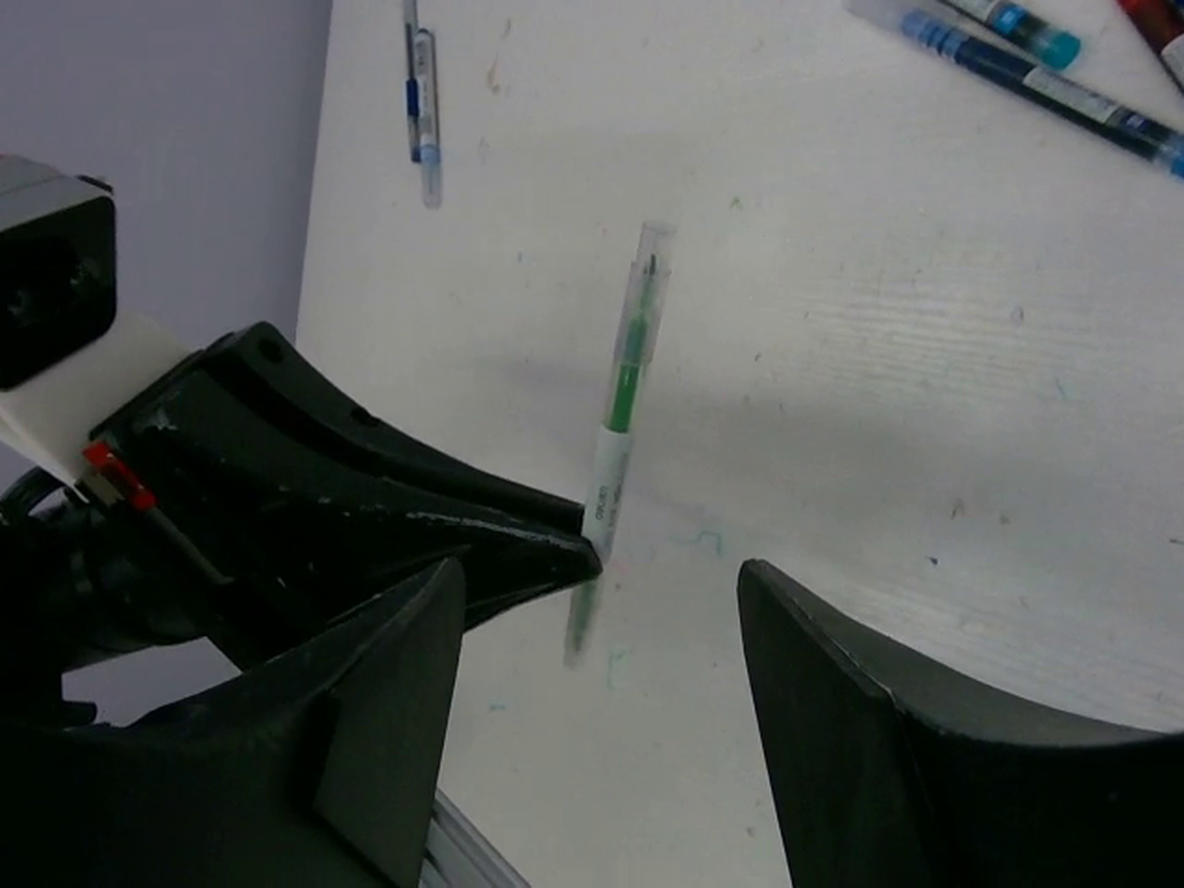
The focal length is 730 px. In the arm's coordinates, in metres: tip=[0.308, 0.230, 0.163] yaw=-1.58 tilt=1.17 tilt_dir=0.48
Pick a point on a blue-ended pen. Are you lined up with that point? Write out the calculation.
Blue-ended pen: at (1116, 121)
Spot straight below the gripper: (930, 529)
Error right in the picture ≈ 0.062 m
Error up in the picture ≈ 0.118 m
Picture right, in the arm's axes = (cos(yaw), sin(yaw)) = (cos(-1.58), sin(-1.58)) = (-0.009, -1.000)
Picture up, in the arm's axes = (-sin(yaw), cos(yaw)) = (1.000, -0.009)
Move = error right × picture right + error up × picture up = 0.062 × (-0.009, -1.000) + 0.118 × (1.000, -0.009) = (0.117, -0.063) m
New position = tip + move = (0.308, 0.230) + (0.117, -0.063) = (0.425, 0.167) m
Length of the move = √(0.117² + (-0.063)²) = 0.133 m
Lined up (within 0.02 m)? 0.133 ≥ 0.02, so no
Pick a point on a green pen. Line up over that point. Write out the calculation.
Green pen: at (618, 424)
Spot straight below the gripper: (930, 529)
Error right in the picture ≈ -0.021 m
Error up in the picture ≈ 0.028 m
Picture right, in the arm's axes = (cos(yaw), sin(yaw)) = (cos(-1.58), sin(-1.58)) = (-0.009, -1.000)
Picture up, in the arm's axes = (-sin(yaw), cos(yaw)) = (1.000, -0.009)
Move = error right × picture right + error up × picture up = -0.021 × (-0.009, -1.000) + 0.028 × (1.000, -0.009) = (0.028, 0.021) m
New position = tip + move = (0.308, 0.230) + (0.028, 0.021) = (0.336, 0.251) m
Length of the move = √(0.028² + 0.021²) = 0.035 m
Lined up before the move (within 0.02 m)? 0.035 ≥ 0.02, so no
